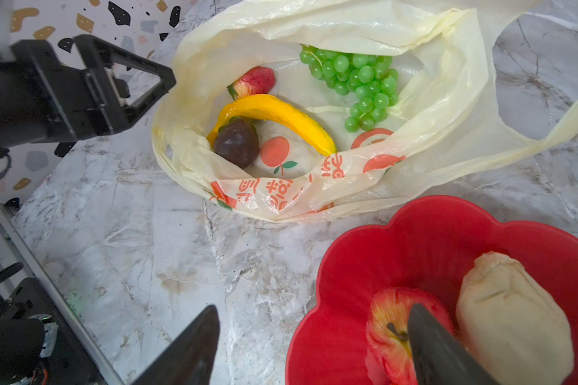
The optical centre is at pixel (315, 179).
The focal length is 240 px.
- Taking the camera as the origin, where is the red apple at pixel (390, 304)? Express it as x, y, z in centimetres along x right, y down, z forward.
= (5.5, 8.5, 17.6)
- Give me the signed offset of the yellow banana from the camera along each of the axes x right, y down, z forward, in centimetres.
= (-7.1, -9.2, 33.5)
